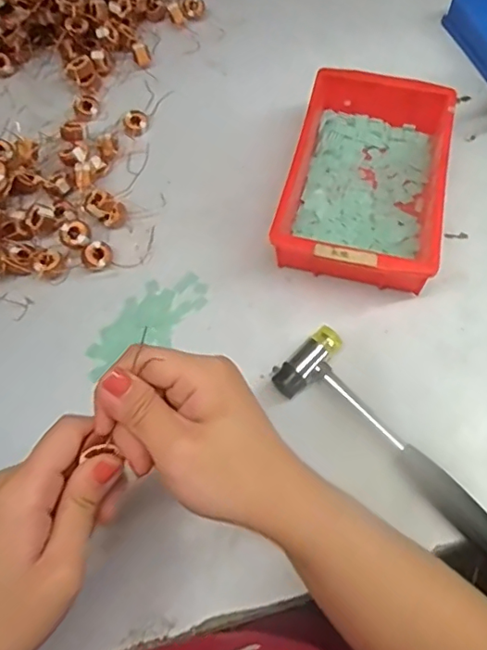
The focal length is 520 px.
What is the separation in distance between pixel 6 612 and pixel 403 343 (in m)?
0.296

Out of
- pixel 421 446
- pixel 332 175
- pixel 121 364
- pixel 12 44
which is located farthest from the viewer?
pixel 12 44

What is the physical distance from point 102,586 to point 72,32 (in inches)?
19.40

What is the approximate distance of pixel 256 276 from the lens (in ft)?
1.529

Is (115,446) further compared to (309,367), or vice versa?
(309,367)

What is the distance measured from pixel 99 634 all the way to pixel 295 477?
19.7 centimetres

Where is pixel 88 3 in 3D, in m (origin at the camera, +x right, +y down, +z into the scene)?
(-0.160, -0.330, 0.504)

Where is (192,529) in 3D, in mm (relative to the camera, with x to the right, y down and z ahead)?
(-33, 136, 403)

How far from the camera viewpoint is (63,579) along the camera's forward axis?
0.277 metres

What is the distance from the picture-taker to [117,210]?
471mm

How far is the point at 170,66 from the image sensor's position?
1.798 feet

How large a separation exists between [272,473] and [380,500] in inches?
6.03

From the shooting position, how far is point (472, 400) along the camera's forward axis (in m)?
0.407

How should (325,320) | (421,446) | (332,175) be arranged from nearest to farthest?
(421,446) → (325,320) → (332,175)

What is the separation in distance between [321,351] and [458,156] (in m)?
0.251

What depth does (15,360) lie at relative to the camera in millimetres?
468

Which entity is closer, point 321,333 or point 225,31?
point 321,333

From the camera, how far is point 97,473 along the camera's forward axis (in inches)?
11.45

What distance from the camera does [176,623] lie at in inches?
15.32

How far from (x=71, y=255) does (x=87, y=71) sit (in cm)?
20.9

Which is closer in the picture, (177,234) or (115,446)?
(115,446)

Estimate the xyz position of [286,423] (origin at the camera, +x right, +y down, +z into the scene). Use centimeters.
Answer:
(3.5, 7.1, 42.2)

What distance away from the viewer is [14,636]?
27.2cm
